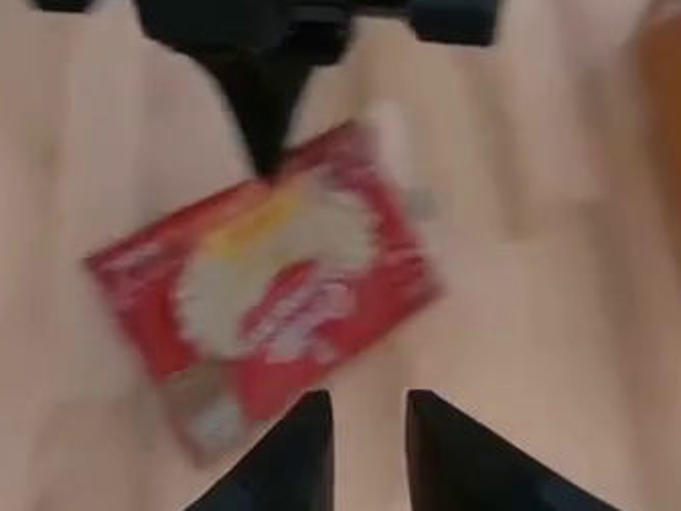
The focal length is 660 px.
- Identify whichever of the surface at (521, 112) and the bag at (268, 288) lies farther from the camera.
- The surface at (521, 112), I'd say.
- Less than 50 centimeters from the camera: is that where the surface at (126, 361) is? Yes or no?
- yes
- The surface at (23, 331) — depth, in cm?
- That's 32.3 centimeters.
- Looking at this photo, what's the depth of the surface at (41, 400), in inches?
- The camera is 12.1 inches from the surface at (41, 400).
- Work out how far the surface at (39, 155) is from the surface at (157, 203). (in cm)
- Estimated: 7.5 centimeters.
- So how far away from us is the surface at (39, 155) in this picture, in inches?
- The surface at (39, 155) sits about 14.6 inches away.
